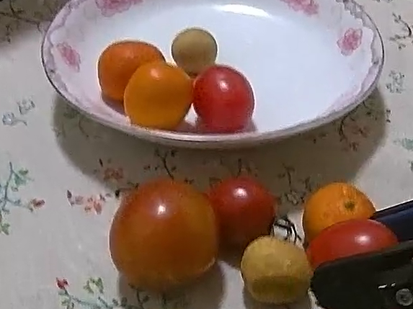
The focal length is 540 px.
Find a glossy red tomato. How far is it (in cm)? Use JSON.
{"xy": [224, 97], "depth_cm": 24.8}
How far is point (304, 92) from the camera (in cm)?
28.3
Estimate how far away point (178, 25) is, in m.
0.327
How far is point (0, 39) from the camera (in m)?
0.343
